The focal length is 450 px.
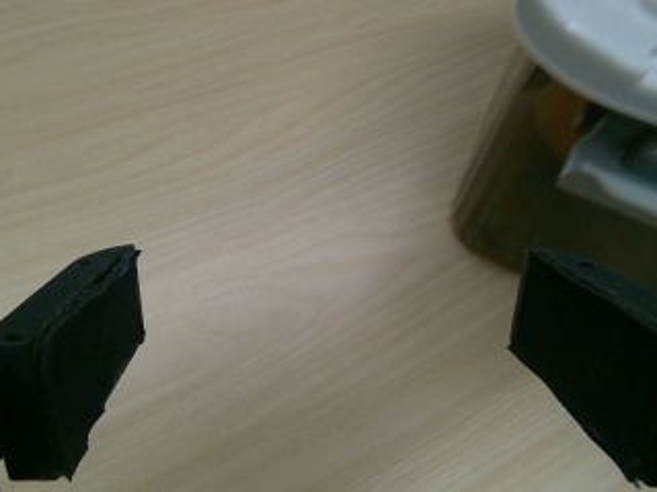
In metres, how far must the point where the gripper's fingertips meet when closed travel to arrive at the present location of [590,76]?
0.098

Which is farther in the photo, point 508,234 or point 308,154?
point 308,154

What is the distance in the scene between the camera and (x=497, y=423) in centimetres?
20.8

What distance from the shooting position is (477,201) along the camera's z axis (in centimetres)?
24.5

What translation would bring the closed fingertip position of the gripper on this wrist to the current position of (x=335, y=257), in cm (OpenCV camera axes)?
(0.4, 0.4, 12.9)

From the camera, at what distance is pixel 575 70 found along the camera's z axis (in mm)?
142

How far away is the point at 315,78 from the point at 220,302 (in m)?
0.180

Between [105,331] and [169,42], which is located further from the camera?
[169,42]

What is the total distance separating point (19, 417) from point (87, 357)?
0.043 ft

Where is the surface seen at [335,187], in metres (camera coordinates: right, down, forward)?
(0.004, -0.035, 0.266)

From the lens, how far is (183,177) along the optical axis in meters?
0.256

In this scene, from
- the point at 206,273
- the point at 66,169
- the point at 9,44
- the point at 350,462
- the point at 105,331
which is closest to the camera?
the point at 105,331

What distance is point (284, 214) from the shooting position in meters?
0.249

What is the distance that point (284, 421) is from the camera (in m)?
0.195

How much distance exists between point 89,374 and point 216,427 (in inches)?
5.21

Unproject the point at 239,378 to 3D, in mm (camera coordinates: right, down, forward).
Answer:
(-41, 61, 201)

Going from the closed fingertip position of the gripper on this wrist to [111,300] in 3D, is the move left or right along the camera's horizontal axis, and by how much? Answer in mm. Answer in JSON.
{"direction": "left", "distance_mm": 40}

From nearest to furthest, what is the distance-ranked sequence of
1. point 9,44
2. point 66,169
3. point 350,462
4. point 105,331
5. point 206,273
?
point 105,331 → point 350,462 → point 206,273 → point 66,169 → point 9,44

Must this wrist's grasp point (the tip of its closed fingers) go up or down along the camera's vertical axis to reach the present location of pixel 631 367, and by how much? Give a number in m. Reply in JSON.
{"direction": "down", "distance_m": 0.017}

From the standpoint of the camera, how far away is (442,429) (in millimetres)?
204

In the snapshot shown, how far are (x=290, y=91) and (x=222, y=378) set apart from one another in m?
0.199

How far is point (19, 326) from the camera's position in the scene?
0.061 meters

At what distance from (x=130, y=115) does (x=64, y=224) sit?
8.7 cm

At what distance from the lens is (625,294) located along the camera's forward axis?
7.8 cm

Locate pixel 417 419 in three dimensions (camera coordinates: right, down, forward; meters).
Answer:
(0.040, 0.078, 0.204)

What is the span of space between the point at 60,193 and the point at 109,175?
2.9cm

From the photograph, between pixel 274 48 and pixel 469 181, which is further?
pixel 274 48
